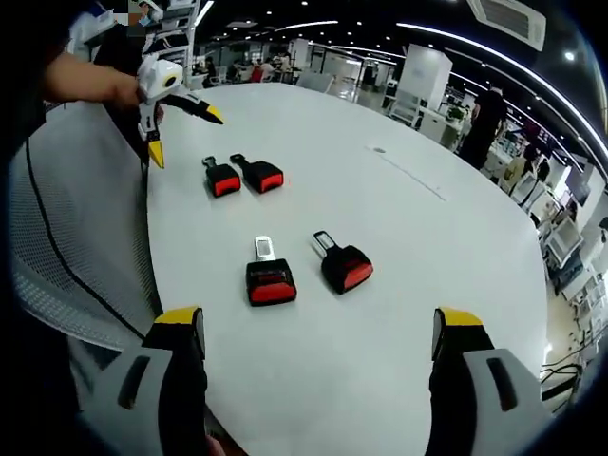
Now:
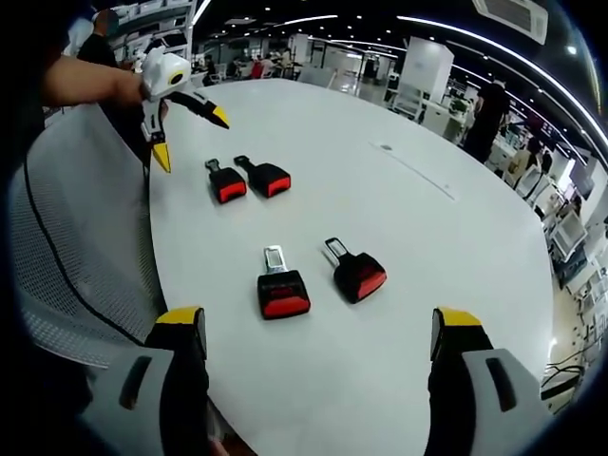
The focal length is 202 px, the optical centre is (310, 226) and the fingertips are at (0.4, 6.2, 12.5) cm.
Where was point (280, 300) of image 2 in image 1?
[267, 286]
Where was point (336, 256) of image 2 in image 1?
[324, 248]
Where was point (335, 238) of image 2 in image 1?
[324, 232]
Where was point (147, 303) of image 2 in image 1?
[140, 289]
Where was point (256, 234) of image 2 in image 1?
[249, 226]
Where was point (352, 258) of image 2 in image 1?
[340, 250]
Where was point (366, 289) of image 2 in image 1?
[352, 280]
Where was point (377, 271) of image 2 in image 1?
[363, 262]
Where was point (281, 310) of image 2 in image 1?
[268, 296]
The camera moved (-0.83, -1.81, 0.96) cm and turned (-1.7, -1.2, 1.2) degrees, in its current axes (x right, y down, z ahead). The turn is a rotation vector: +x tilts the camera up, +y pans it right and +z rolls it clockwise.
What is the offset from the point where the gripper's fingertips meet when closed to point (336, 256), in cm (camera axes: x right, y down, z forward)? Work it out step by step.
Same point in image 1: (324, 248)
Lens distortion: small
With the camera's turn undone = (324, 248) rotated by (1.7, 1.2, -1.2) degrees = (329, 242)
Parallax in y = 242 - 256 = -14 px
Pixels from centre = 242 - 226 = 16 px
Depth = (focal length * move down - pixels from centre * move ahead) / parallax = (202 * (-1.81) - 16 * 0.96) / (-14) = (-365.62 - 15.36) / (-14) = -380.98 / (-14) = 27.2 cm
Right of the camera = (x - centre x) * depth / focal length = (336 - 310) * 27.2 / 202 = 3.5 cm
Down from the camera = (y - centre y) * depth / focal length = (256 - 226) * 27.2 / 202 = 4.0 cm
Offset = (right, down, depth) - fingertips = (3.5, 4.0, 27.2) - (0.4, 6.2, 12.5) = (3.1, -2.2, 14.7) cm
Between the fingers? no
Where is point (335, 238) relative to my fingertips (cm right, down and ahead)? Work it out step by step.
Same point in image 1: (324, 232)
Lens distortion: too large to triangulate
Estimated depth ≈ 27.8 cm
Right of the camera ≈ 3.5 cm
Down from the camera ≈ 1.8 cm
Offset = (right, down, depth) - fingertips = (3.5, 1.8, 27.8) - (0.4, 6.2, 12.5) = (3.1, -4.4, 15.3) cm
Between the fingers? no
